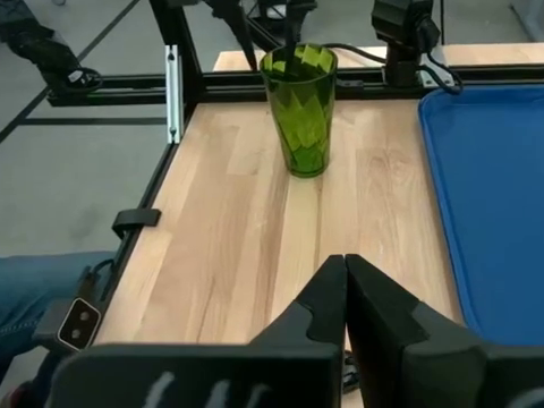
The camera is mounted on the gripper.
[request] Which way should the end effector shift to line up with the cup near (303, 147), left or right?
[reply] Left
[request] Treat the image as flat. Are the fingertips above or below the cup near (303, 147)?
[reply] Below
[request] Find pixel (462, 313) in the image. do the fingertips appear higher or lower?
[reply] Higher
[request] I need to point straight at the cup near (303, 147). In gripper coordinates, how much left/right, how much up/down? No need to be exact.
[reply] Left 1cm, down 4cm
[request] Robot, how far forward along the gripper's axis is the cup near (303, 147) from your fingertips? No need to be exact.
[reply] 37cm
